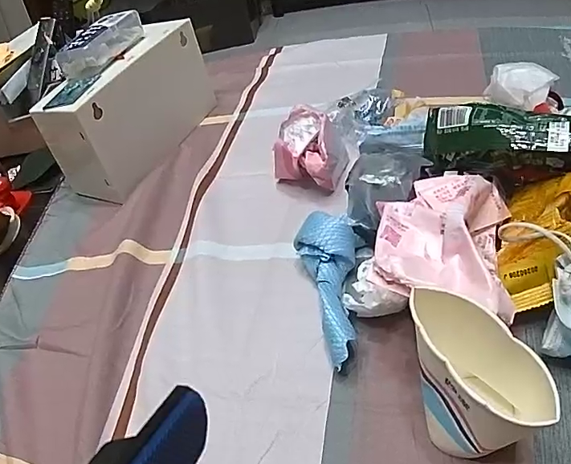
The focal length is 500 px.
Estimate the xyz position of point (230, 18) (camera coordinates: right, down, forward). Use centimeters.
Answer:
(-23.4, -78.3, 170.9)

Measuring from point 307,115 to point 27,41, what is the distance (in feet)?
1.771

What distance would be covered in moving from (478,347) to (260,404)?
0.493 ft

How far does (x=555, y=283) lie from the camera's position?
0.793 ft

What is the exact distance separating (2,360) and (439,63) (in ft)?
1.828

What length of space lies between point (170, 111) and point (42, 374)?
29.5 centimetres

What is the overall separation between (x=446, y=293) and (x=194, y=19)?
1768 millimetres

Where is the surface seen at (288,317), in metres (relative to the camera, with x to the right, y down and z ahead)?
(0.001, 0.059, 0.339)

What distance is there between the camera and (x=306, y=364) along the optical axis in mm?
310

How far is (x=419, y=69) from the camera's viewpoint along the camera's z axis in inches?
21.02

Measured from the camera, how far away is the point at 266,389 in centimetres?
30.5

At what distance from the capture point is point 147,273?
406 mm

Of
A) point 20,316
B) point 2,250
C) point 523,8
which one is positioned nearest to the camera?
point 20,316

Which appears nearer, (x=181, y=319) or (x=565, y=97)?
(x=181, y=319)

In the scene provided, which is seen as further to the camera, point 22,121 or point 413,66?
point 22,121

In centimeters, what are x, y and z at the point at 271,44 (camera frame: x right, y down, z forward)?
(-7.6, -67.5, 170.9)

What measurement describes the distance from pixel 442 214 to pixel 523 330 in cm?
9.7

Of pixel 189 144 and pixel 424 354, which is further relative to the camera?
pixel 189 144

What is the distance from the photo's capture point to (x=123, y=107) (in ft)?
1.499

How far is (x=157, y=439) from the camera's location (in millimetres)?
91

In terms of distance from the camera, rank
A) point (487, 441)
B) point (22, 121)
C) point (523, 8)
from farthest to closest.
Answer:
point (523, 8)
point (22, 121)
point (487, 441)

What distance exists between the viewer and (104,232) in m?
0.460

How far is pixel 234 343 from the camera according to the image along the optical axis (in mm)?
336
